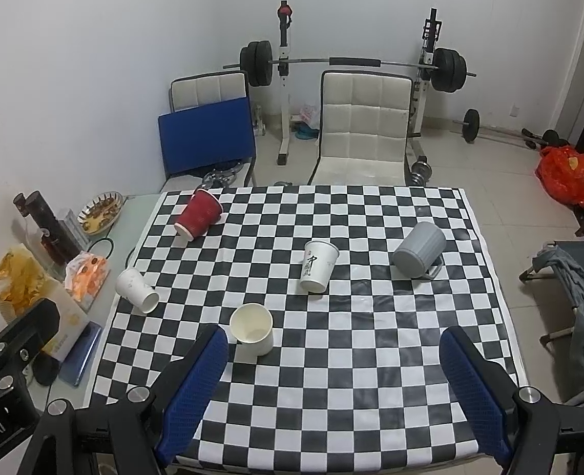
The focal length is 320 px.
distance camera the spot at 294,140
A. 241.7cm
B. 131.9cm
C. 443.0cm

A

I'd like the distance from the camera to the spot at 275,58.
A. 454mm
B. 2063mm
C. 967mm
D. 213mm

B

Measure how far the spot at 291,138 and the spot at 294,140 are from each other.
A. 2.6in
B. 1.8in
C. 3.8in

B

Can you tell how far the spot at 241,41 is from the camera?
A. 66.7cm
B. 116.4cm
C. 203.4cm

C

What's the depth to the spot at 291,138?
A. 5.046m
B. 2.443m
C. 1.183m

B

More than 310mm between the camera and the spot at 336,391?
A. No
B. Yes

B

